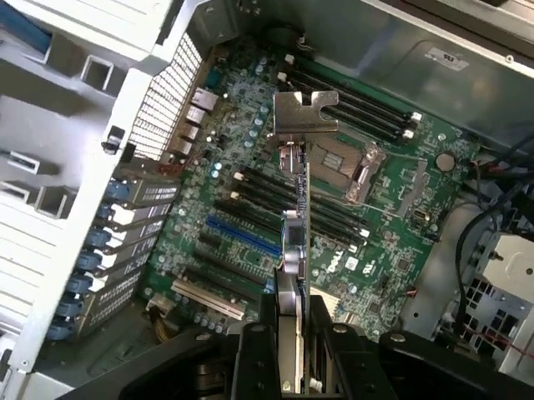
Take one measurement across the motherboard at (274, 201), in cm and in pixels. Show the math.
Actual span: about 29.0 cm
Edge pixels: (182, 161), (423, 266)
Span in pixels = sqrt((423 - 182)^2 + (266 - 161)^2) = 263 px
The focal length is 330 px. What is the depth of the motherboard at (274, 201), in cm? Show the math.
Depth = focal length * actual span / span in pixels = 330 * 29.0 / 263 = 36.4 cm
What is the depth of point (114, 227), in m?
0.261
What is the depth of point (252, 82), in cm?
36.0
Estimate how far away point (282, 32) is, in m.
0.323
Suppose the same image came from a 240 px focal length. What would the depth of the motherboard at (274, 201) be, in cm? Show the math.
Depth = focal length * actual span / span in pixels = 240 * 29.0 / 263 = 26.5 cm
